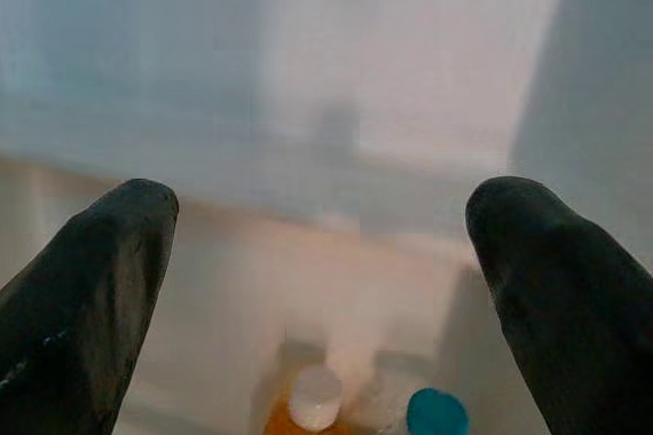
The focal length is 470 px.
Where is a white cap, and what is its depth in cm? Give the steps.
Pixel: (315, 401)
Edge pixels: (305, 430), (326, 368)
Span in pixels = √((326 − 305)² + (430 − 368)²) = 65 px
True span ≈ 3.6 cm
Depth = focal length × true span / span in pixels = 470 × 3.6 / 65 = 26.0 cm
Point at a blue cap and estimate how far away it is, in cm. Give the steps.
Pixel: (438, 424)
Edge pixels: (407, 420), (467, 420)
Span in pixels = 467 − 407 = 60 px
True span ≈ 2.9 cm
Depth = focal length × true span / span in pixels = 470 × 2.9 / 60 = 22.7 cm
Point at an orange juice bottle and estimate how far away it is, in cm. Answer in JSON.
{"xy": [303, 425], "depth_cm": 26.7}
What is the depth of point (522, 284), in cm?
8.0
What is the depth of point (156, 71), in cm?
21.7
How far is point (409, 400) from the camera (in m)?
0.243
